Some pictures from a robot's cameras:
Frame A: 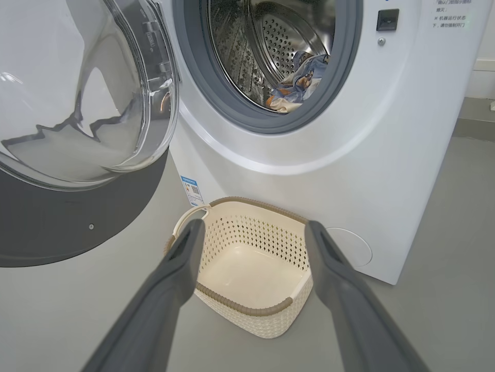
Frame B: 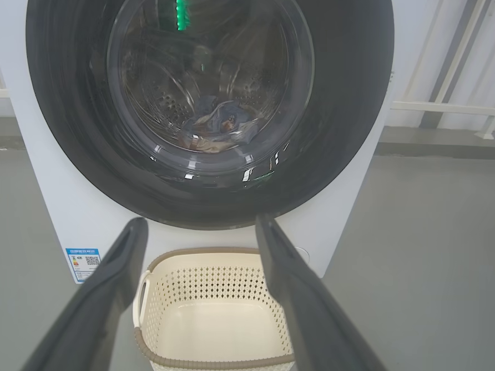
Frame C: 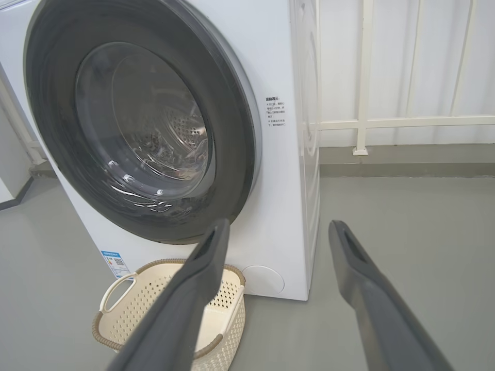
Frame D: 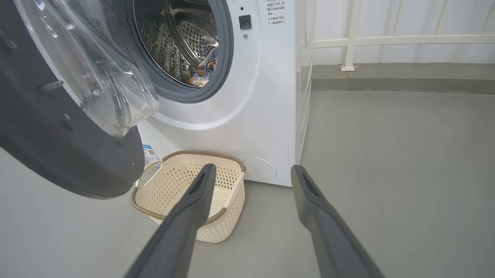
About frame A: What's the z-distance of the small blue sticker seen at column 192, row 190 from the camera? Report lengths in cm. 72.0
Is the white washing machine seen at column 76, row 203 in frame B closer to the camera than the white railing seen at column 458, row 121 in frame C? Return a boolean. True
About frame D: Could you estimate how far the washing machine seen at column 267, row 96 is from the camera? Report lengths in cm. 40.0
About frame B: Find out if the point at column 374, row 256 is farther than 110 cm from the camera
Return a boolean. False
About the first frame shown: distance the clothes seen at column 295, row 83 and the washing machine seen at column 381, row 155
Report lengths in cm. 21.8
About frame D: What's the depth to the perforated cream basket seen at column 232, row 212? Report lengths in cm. 43.7
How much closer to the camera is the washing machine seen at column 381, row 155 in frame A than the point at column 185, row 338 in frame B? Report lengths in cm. 17.5
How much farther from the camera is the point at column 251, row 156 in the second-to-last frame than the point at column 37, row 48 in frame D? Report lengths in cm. 22.4
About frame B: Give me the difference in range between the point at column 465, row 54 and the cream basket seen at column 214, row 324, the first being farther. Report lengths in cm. 82.0
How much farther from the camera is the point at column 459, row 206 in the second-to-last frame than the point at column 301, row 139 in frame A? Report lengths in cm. 41.1
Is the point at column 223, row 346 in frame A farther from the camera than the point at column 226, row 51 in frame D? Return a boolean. True
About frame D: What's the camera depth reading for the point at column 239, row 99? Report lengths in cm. 44.5
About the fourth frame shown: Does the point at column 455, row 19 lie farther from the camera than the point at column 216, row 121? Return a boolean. True
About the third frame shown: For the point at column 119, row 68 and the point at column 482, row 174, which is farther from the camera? point at column 482, row 174
